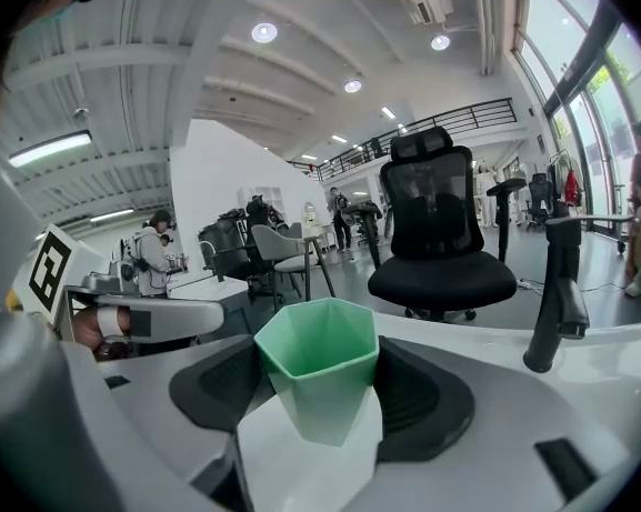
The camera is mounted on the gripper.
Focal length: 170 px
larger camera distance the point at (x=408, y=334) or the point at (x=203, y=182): The point at (x=203, y=182)
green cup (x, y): (x=319, y=384)
